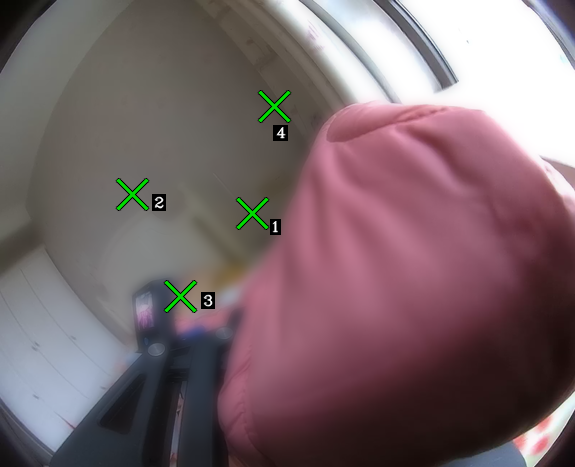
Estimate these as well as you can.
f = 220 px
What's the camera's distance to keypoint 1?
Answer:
1239 millimeters.
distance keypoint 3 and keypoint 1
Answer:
618 millimeters.
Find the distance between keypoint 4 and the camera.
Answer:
1021 millimeters.
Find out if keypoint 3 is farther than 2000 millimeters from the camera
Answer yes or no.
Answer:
No.
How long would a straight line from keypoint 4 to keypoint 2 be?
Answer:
1031 millimeters.
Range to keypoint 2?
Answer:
1170 millimeters.
